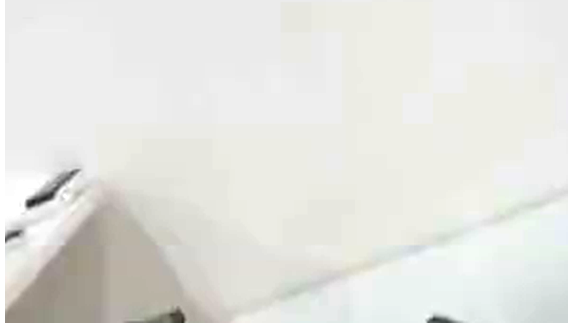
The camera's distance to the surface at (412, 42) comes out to 65 centimeters.
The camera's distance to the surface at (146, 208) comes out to 72 centimeters.
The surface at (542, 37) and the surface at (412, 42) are 13 centimeters apart.
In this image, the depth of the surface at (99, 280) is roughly 75 centimeters.
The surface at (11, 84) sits 68 centimeters from the camera.
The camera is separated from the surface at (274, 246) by 72 centimeters.
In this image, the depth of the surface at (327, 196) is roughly 70 centimeters.
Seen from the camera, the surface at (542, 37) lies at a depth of 63 centimeters.
